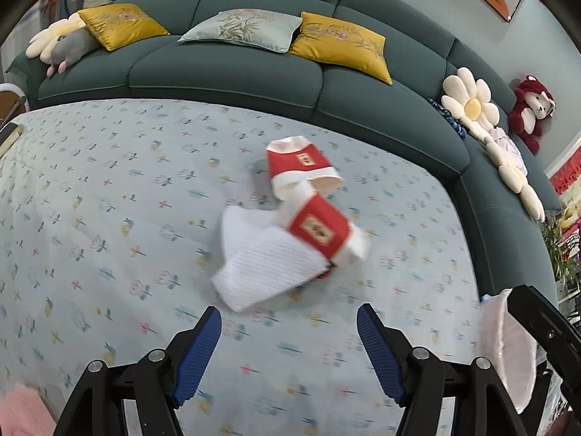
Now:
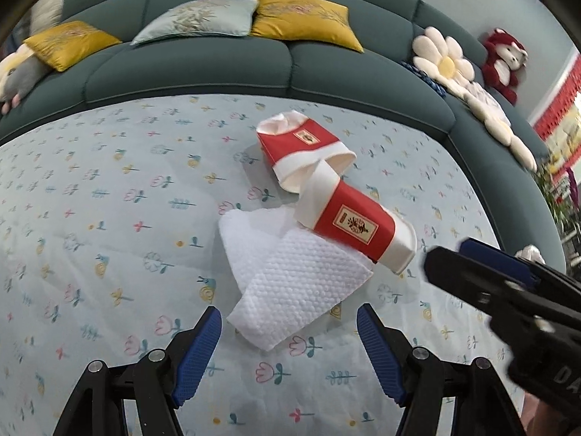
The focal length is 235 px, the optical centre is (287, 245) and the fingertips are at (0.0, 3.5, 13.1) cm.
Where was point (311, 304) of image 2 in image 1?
[273, 282]
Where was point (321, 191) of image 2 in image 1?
[296, 200]
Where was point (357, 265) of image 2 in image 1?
[313, 260]
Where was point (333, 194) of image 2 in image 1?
[306, 205]
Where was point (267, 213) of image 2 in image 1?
[260, 213]
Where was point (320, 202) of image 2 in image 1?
[294, 209]
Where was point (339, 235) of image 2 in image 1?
[304, 235]
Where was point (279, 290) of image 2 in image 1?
[252, 266]
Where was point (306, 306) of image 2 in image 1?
[269, 282]
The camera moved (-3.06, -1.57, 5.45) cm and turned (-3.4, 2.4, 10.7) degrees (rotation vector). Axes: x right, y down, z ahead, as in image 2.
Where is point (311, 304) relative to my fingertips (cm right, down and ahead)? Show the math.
Same point in image 1: (273, 282)
Lens distortion: small
With the camera's turn undone = (273, 282) rotated by (3.4, -2.4, -10.7) degrees = (269, 271)
Disparity in x = 269 - 311 = -42 px
Pixels from centre = 269 - 287 = -18 px
Depth = (focal length × move right - pixels from centre × move ahead) / disparity = (235 × (-3.06) - (-18) × 5.45) / (-42) = (-719.1 - (-98.1)) / (-42) = -621 / (-42) = 14.8 cm
Right of the camera ≈ 1.6 cm
Down from the camera ≈ 3.9 cm
From the fingertips = (right, down, depth) - fingertips = (1.6, 3.9, 14.8) - (0.0, 3.5, 13.1) = (1.6, 0.4, 1.7) cm
Between the fingers? no
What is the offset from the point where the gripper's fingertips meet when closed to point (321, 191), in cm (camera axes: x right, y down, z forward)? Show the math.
Same point in image 1: (296, 200)
Lens distortion: small
With the camera's turn undone = (296, 200) rotated by (3.4, -2.4, -10.7) degrees = (276, 185)
Disparity in x = 276 - 321 = -45 px
Pixels from centre = 276 - 287 = -11 px
Depth = (focal length × move right - pixels from centre × move ahead) / disparity = (235 × (-3.06) - (-11) × 5.45) / (-45) = (-719.1 - (-59.95)) / (-45) = -659.15 / (-45) = 14.6 cm
Right of the camera = (x - centre x) × depth / focal length = (321 - 287) × 14.6 / 235 = 2.1 cm
Down from the camera = (y - centre y) × depth / focal length = (191 - 245) × 14.6 / 235 = -3.4 cm
From the fingertips = (right, down, depth) - fingertips = (2.1, -3.4, 14.6) - (0.0, 3.5, 13.1) = (2.1, -6.9, 1.5) cm
Between the fingers? no
